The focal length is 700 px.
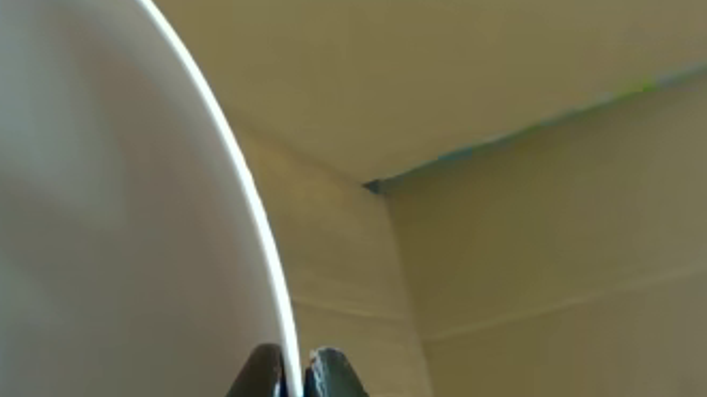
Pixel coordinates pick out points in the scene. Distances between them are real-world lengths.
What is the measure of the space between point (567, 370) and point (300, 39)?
1.546ft

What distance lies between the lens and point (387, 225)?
89.4 centimetres

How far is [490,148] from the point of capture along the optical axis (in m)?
0.861

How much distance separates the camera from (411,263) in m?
0.878

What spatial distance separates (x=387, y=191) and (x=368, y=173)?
86 mm

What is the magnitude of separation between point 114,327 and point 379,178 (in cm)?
73.9

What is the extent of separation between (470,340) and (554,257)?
13.5 cm

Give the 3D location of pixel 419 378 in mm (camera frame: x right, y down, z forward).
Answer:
(72, 200, 807)

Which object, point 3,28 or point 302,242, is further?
point 302,242

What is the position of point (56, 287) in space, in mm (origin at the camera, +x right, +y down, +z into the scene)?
(-50, 15, 114)

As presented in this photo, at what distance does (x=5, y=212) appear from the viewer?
116mm

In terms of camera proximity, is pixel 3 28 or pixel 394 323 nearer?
pixel 3 28

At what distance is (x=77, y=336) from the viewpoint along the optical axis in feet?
0.368

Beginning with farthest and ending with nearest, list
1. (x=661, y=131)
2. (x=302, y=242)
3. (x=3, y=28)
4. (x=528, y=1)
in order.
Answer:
(x=661, y=131)
(x=302, y=242)
(x=528, y=1)
(x=3, y=28)

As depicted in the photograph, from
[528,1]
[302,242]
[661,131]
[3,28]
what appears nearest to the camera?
[3,28]

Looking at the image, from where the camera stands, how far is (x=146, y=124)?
106mm

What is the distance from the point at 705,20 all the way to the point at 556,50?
14.6cm

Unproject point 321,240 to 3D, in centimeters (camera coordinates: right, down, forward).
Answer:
(-3.3, 4.0, 69.9)

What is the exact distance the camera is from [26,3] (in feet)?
0.362

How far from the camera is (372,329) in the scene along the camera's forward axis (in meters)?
0.735

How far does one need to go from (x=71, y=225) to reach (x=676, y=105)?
0.788 meters

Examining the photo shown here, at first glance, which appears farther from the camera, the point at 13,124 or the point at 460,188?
the point at 460,188

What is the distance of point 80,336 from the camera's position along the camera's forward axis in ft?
0.368
